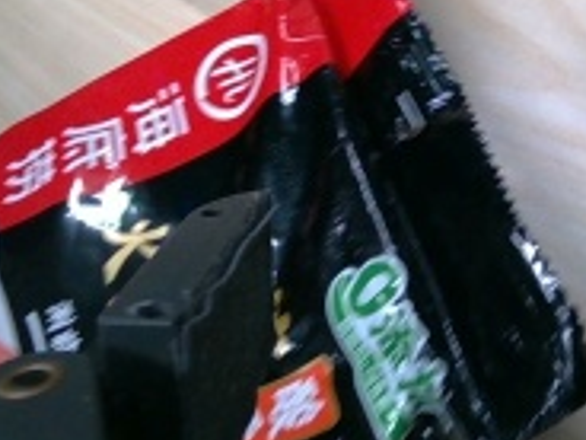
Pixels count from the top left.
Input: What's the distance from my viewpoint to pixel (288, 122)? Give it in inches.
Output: 6.9in
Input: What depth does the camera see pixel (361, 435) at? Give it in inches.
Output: 5.3in
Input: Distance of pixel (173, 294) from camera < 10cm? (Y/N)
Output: Y
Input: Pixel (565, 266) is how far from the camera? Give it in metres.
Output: 0.155m
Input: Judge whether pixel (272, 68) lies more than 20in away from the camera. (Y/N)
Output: N
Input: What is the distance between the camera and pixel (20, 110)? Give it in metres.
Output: 0.278m
